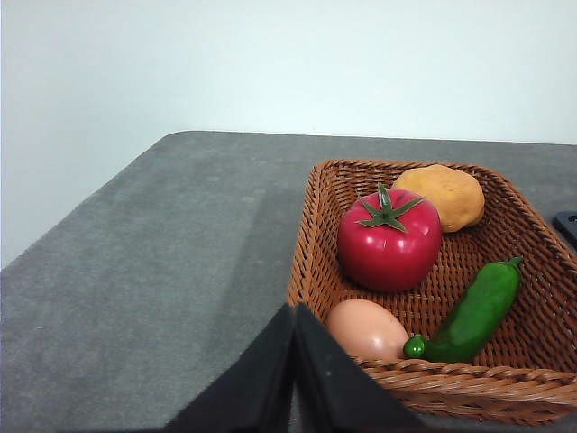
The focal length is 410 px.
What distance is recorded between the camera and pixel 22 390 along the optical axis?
25.7 cm

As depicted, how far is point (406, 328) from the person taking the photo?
30.0 cm

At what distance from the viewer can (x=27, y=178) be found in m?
0.809

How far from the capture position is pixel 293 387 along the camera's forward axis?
11.5cm

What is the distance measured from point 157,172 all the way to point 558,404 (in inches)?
20.45

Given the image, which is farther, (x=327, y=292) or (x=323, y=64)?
(x=323, y=64)

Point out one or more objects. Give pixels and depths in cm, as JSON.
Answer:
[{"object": "tomato", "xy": [390, 242], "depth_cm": 29.9}, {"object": "green pepper", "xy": [473, 309], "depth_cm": 27.2}, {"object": "orange-yellow fruit", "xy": [444, 196], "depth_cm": 37.7}, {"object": "egg", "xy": [366, 329], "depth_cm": 24.4}]

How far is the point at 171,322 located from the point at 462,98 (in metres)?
0.595

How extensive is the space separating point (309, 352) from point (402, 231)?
0.221 meters

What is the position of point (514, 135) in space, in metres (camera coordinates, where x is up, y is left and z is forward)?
(0.141, -0.379, 0.713)

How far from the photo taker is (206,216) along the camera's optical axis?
1.513 ft

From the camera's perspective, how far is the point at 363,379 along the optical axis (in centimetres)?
8.0

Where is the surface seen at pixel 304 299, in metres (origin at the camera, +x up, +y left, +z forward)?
(-0.050, -0.006, 0.249)

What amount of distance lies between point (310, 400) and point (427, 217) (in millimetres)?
237

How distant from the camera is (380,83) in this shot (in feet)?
2.240

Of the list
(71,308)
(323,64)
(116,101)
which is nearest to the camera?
(71,308)

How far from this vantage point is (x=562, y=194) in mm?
528

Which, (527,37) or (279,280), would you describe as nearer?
(279,280)
